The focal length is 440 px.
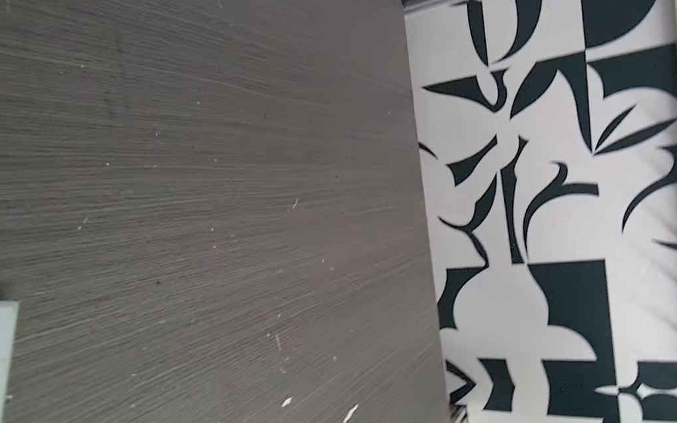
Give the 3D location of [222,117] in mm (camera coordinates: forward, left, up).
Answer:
(447, 99, 80)

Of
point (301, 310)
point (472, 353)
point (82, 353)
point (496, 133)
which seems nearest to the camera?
point (82, 353)

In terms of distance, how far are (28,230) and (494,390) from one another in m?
0.73

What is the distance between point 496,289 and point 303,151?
0.45 metres

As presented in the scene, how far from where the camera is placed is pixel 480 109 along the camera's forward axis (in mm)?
770

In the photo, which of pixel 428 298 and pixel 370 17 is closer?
pixel 370 17

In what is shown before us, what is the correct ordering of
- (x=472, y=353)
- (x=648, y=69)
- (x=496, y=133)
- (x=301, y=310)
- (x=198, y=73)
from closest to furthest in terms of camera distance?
(x=198, y=73) → (x=301, y=310) → (x=648, y=69) → (x=496, y=133) → (x=472, y=353)

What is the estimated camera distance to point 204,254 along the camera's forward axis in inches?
16.41

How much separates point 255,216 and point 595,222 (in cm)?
54.0

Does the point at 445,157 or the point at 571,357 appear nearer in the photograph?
the point at 571,357

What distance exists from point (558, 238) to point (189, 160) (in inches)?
22.80

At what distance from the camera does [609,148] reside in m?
0.65

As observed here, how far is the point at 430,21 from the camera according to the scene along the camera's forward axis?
817mm

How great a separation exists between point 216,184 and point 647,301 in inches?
25.54

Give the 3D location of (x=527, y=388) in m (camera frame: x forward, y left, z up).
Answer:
(0.751, -0.345, -0.304)

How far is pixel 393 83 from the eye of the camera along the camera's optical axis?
0.72 metres

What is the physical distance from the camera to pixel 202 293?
0.41m

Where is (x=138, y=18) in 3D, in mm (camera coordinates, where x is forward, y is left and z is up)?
(395, 145, 138)

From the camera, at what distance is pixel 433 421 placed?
720mm

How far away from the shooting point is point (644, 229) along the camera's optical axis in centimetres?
62.0

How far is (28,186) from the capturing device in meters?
0.33

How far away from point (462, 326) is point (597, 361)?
0.25 meters

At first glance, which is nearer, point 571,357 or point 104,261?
point 104,261
